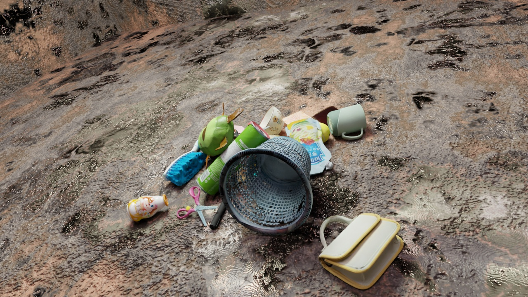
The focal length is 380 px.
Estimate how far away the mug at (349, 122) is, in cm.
119.3
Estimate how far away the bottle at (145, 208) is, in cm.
106.7
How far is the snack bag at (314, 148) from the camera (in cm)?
111.5
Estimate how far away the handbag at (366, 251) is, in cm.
81.3
